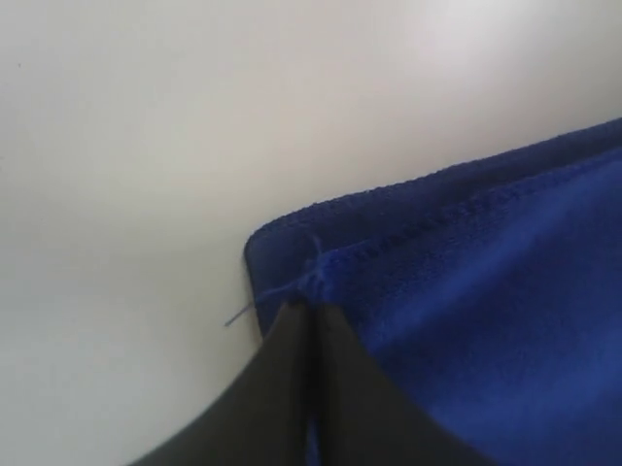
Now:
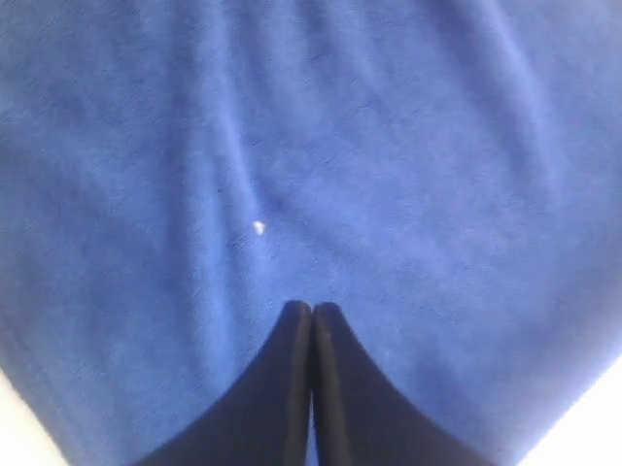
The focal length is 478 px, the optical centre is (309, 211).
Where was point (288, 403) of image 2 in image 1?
on the gripper
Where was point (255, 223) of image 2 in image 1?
out of view
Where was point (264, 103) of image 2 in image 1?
out of view
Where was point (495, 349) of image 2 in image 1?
out of view
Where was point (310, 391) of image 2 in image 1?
on the gripper
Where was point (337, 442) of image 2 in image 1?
on the gripper
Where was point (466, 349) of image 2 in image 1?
out of view
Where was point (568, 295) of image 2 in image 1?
out of view
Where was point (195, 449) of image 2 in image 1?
on the gripper
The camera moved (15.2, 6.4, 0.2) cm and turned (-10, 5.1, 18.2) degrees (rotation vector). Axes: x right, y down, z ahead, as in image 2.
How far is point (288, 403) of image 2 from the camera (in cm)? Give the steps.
Match in image 1: it moves with the camera, so can't triangulate
Depth by eye ≈ 7.4 cm
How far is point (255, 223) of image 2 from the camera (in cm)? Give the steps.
Match in image 1: out of view, so can't triangulate
Depth by eye ≈ 18.3 cm
